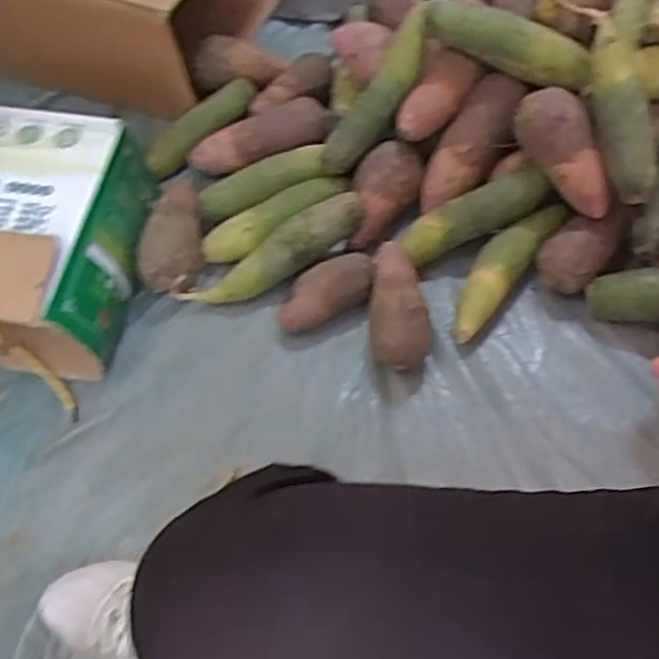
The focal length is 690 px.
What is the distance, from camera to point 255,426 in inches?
29.35

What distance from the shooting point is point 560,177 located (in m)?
0.75

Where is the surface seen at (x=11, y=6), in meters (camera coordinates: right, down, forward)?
(-0.400, -0.406, 0.943)

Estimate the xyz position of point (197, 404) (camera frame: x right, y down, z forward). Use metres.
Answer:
(-0.144, 0.083, 0.769)

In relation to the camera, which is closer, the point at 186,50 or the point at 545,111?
the point at 545,111

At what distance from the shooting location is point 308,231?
2.637 ft

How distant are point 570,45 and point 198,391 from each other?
22.24 inches

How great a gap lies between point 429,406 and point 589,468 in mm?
179

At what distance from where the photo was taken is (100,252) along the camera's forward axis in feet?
2.52

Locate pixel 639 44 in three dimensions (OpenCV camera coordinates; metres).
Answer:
(0.351, -0.322, 0.784)

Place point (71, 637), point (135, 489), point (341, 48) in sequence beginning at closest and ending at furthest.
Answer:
point (71, 637) < point (135, 489) < point (341, 48)

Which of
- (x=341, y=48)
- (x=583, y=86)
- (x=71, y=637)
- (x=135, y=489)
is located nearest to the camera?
(x=71, y=637)

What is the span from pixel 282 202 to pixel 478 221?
24.2cm

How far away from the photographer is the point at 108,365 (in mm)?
817

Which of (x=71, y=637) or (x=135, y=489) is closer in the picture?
(x=71, y=637)

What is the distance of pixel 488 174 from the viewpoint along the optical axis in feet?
2.79

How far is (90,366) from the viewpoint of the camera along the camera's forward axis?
0.80 metres

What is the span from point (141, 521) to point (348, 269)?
0.35 meters

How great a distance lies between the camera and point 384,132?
865 millimetres

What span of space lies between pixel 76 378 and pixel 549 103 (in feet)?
1.99

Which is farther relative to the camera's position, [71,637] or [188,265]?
[188,265]

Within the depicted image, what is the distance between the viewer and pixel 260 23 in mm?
1123

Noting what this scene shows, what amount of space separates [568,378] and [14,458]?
0.61 metres
